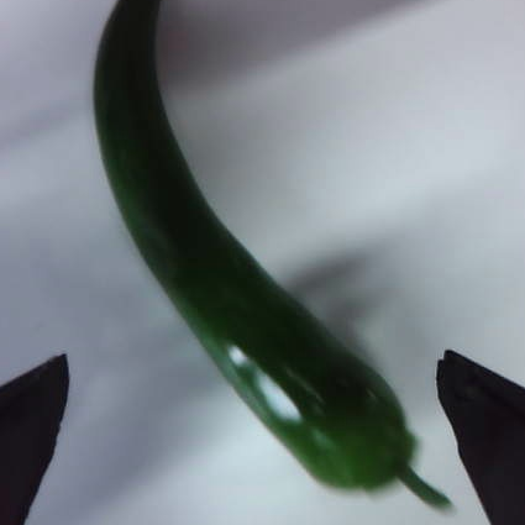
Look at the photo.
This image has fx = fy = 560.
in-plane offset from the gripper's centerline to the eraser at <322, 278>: No eraser in view
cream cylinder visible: No
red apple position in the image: Not in view
